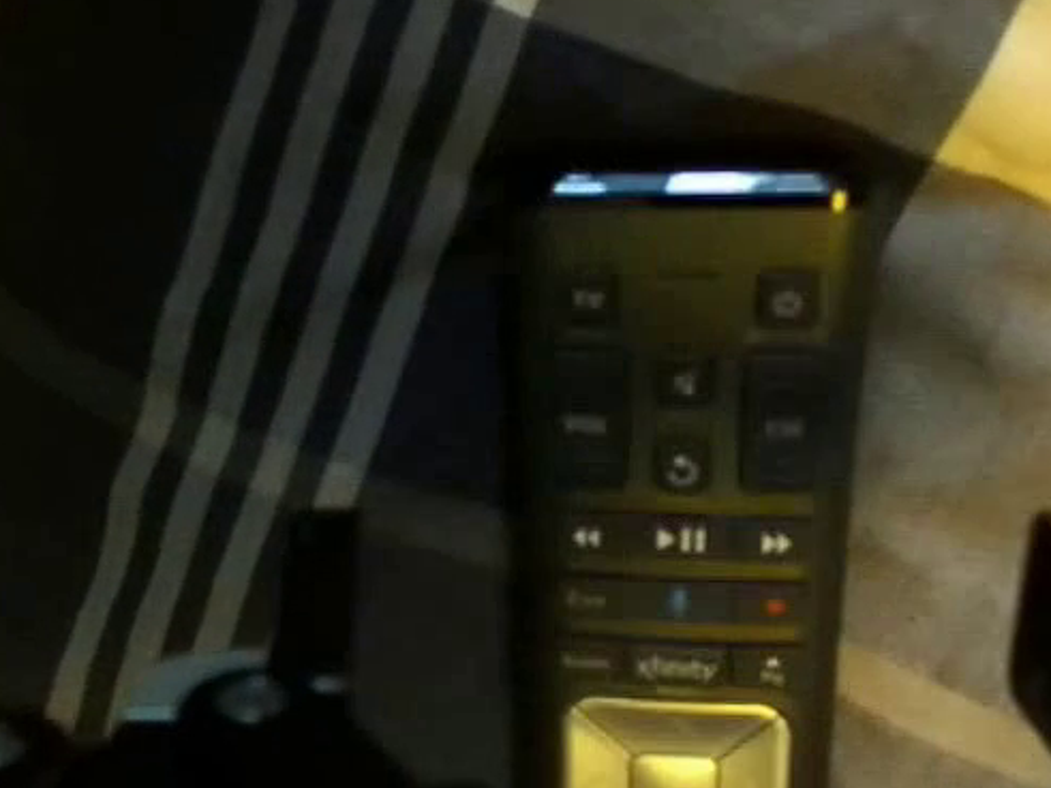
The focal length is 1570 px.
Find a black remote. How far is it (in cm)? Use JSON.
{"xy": [692, 307], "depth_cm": 20.9}
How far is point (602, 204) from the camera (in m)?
0.209
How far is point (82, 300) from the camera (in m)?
0.258
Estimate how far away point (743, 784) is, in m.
0.228
